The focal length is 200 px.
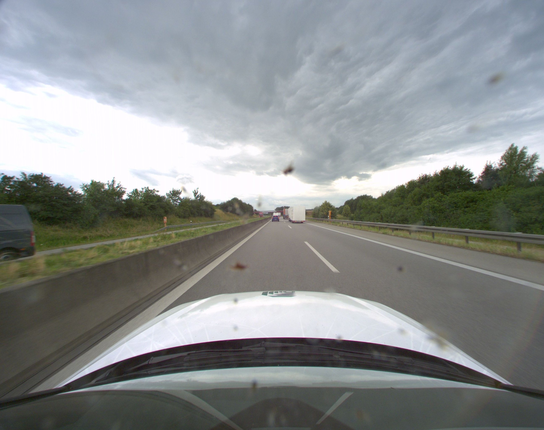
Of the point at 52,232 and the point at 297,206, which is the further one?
the point at 297,206

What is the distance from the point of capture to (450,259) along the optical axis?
6.56 metres

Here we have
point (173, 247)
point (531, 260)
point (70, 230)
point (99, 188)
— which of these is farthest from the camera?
point (99, 188)

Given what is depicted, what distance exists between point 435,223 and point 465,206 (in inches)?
186

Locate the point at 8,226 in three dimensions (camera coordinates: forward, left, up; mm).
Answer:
(7800, 10264, -497)

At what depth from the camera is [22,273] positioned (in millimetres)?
2770

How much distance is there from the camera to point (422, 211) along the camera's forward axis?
36.0 metres

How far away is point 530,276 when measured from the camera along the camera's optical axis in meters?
4.70

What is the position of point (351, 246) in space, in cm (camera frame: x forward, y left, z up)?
(940, -351, -151)

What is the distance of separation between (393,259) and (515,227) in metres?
28.2

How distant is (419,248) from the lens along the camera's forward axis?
862 centimetres

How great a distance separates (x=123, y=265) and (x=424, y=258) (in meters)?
8.14

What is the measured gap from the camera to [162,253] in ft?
15.4

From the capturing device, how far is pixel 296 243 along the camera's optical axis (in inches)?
429

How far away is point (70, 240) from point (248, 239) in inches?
352

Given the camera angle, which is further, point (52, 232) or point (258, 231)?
point (258, 231)

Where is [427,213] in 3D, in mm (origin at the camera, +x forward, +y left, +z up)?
(32667, -24305, 62)

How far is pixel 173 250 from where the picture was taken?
5.18 m

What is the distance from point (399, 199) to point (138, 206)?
56157mm

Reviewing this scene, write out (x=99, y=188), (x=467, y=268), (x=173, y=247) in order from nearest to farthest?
1. (x=173, y=247)
2. (x=467, y=268)
3. (x=99, y=188)

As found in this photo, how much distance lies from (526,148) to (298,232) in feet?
154

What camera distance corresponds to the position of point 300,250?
8.66 meters

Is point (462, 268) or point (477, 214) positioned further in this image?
point (477, 214)
